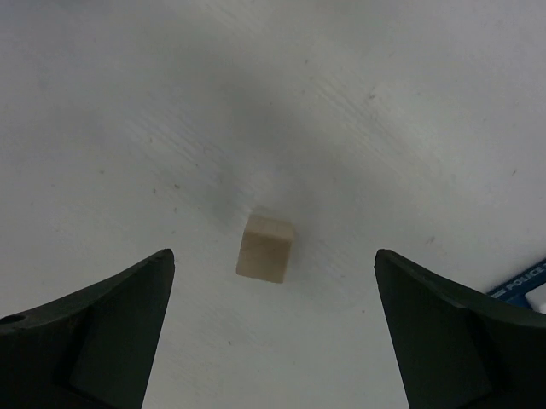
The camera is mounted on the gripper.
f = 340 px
Prompt: Determine the physical width of the tan cube. Roughly is fine.
Response: 3 cm

Prompt: distance camera the tan cube
Roughly is fine.
Response: 20 cm

